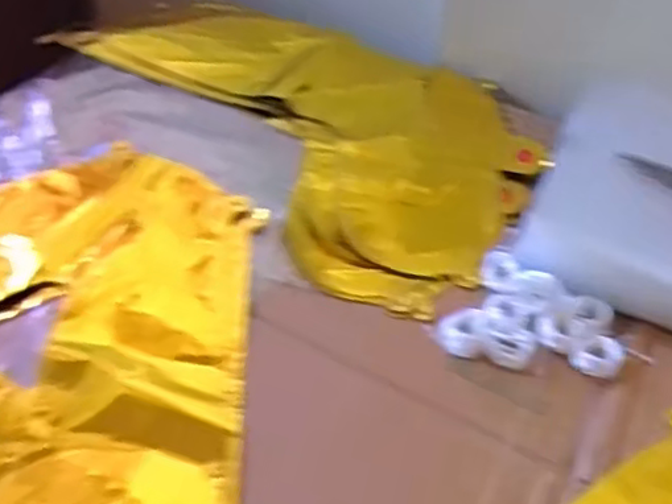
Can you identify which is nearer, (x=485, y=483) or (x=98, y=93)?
(x=485, y=483)

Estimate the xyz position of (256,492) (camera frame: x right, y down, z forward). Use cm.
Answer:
(-4.0, 12.3, 41.9)

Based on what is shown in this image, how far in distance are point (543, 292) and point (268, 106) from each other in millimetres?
285

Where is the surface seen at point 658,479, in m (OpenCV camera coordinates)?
(0.176, 0.124, 0.440)

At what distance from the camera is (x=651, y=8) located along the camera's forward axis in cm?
72.7

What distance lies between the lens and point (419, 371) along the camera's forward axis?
1.577 ft

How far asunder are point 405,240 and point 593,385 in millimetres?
160

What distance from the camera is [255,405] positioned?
45.1cm

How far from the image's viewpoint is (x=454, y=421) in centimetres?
46.2

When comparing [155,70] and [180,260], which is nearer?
[180,260]

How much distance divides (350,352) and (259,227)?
4.73 inches

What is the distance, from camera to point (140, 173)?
585 millimetres

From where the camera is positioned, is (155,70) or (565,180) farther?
(155,70)

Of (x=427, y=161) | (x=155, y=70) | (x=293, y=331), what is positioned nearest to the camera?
(x=293, y=331)

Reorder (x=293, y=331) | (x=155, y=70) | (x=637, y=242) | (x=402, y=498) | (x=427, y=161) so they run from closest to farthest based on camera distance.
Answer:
1. (x=402, y=498)
2. (x=293, y=331)
3. (x=637, y=242)
4. (x=427, y=161)
5. (x=155, y=70)

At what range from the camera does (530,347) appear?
493mm

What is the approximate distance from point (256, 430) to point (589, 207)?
0.286 m

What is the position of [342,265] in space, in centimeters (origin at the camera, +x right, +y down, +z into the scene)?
(0.5, 0.9, 54.2)

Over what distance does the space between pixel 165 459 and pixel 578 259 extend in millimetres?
292

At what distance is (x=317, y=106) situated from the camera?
66.4cm

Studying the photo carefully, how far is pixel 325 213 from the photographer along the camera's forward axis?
57.4 centimetres

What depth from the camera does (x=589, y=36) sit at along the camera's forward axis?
74.2cm

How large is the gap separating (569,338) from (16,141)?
0.425 meters
